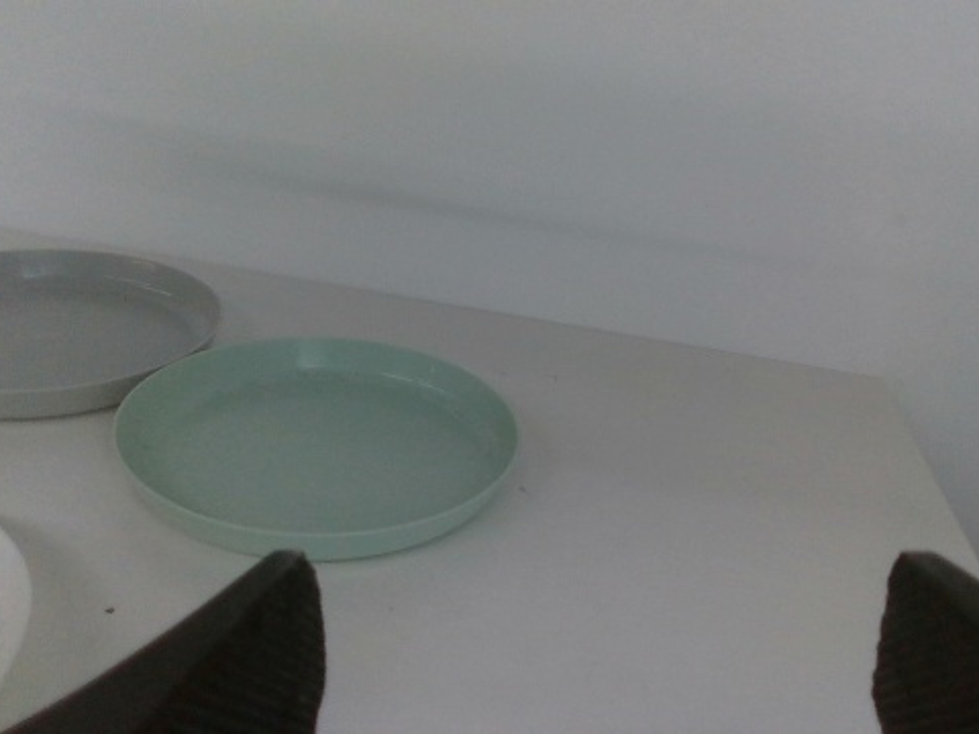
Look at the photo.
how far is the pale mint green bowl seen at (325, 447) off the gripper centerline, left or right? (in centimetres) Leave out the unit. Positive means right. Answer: -12.1
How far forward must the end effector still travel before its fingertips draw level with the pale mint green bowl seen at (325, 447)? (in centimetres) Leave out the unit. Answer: 31.1
